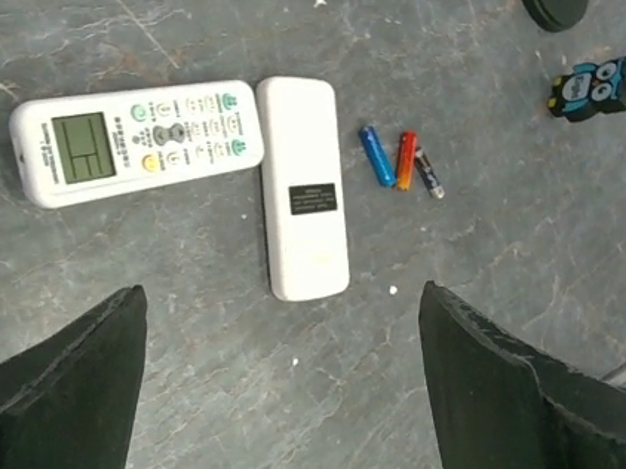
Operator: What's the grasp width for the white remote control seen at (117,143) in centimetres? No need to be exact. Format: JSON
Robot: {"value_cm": 5}
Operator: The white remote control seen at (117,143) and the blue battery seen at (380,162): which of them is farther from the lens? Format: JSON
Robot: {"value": "blue battery"}
